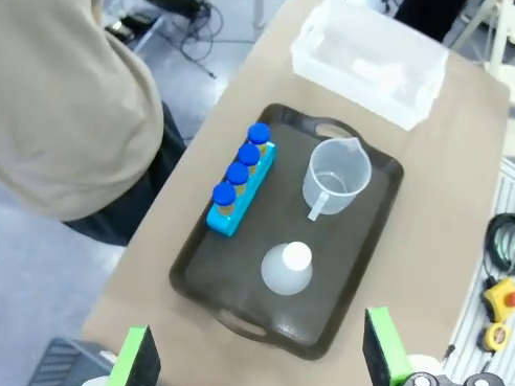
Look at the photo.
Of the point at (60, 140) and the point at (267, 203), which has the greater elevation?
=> the point at (60, 140)
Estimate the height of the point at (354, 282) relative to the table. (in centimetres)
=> about 2.2 centimetres
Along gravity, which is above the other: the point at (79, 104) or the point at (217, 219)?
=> the point at (79, 104)
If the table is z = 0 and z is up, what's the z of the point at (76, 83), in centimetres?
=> about 21.9 centimetres
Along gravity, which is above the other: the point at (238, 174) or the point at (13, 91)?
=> the point at (13, 91)
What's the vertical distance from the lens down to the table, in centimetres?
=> about 63.7 centimetres
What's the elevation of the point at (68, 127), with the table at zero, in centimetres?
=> about 17.3 centimetres
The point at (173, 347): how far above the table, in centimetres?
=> about 0.0 centimetres
